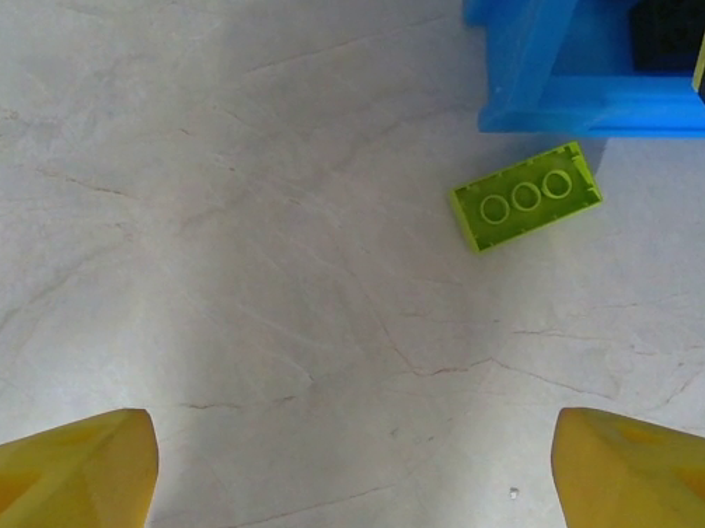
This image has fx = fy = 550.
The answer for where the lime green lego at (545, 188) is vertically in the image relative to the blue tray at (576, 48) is down.
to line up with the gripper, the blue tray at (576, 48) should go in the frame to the left.
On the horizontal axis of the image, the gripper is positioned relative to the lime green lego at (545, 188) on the left.
